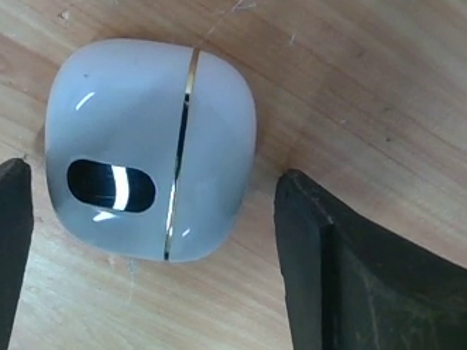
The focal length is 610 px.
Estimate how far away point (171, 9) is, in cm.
12.9
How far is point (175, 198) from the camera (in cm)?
12.3
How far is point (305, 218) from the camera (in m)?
0.110
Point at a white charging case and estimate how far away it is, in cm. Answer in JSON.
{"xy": [150, 119], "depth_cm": 11.8}
